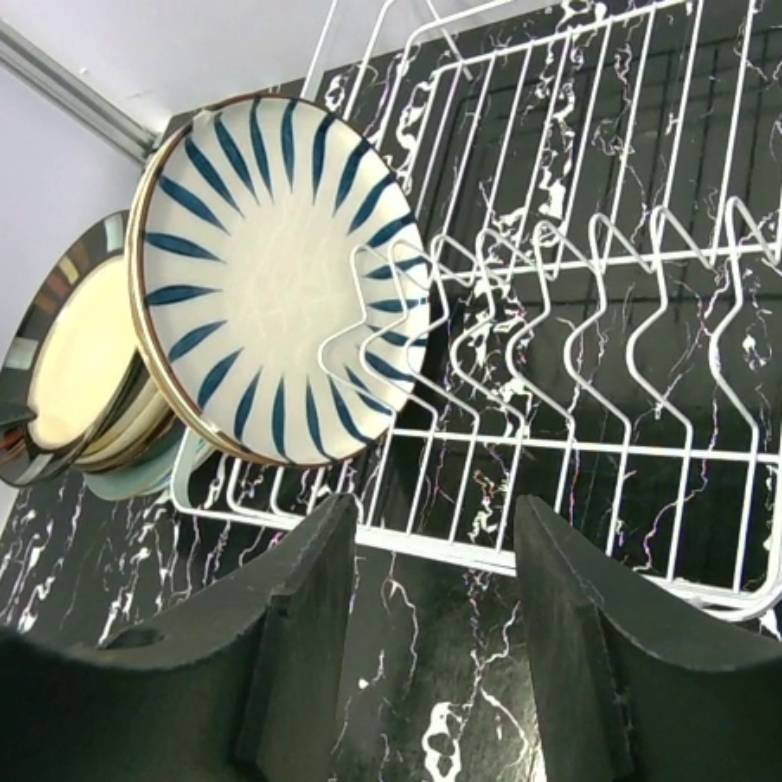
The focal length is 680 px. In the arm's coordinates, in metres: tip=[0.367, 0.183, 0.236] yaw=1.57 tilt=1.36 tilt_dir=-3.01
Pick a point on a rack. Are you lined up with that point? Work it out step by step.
Rack: pixel (616, 372)
Spot straight below the gripper: (679, 637)
Gap right in the image ≈ -0.011 m
Gap up in the image ≈ 0.144 m
Image right, in the arm's axes = (cos(yaw), sin(yaw)) = (cos(1.57), sin(1.57)) = (0.001, 1.000)
Image up, in the arm's axes = (-sin(yaw), cos(yaw)) = (-1.000, 0.001)
Move = gap right * image right + gap up * image up = -0.011 * (0.001, 1.000) + 0.144 * (-1.000, 0.001) = (-0.144, -0.011) m
Target = tip + move = (0.367, 0.183) + (-0.144, -0.011) = (0.223, 0.172) m
Length of the move = sqrt((-0.144)^2 + (-0.011)^2) = 0.144 m
Lined up (within 0.02 m)? 0.144 >= 0.02, so no
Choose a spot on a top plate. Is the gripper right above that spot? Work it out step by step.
Top plate: pixel (258, 199)
Spot straight below the gripper: (679, 637)
Gap right in the image ≈ -0.148 m
Gap up in the image ≈ 0.217 m
Image right, in the arm's axes = (cos(yaw), sin(yaw)) = (cos(1.57), sin(1.57)) = (0.001, 1.000)
Image up, in the arm's axes = (-sin(yaw), cos(yaw)) = (-1.000, 0.001)
Move = gap right * image right + gap up * image up = -0.148 * (0.001, 1.000) + 0.217 * (-1.000, 0.001) = (-0.217, -0.148) m
Target = tip + move = (0.367, 0.183) + (-0.217, -0.148) = (0.150, 0.035) m
Length of the move = sqrt((-0.217)^2 + (-0.148)^2) = 0.263 m
Lined up (within 0.02 m)? 0.263 >= 0.02, so no
